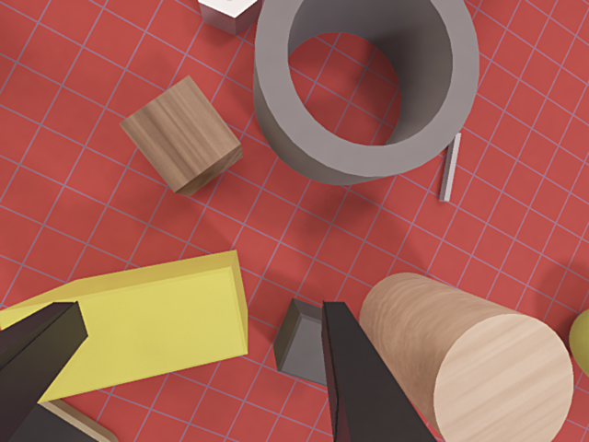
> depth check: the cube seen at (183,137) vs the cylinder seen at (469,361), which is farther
cube
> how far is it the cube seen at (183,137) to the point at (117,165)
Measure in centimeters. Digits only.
5.6
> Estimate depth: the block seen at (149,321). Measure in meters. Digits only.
0.118
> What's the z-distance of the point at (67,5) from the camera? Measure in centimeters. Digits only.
15.9
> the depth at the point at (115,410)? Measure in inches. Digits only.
6.7
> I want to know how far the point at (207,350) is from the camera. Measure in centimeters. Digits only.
12.2
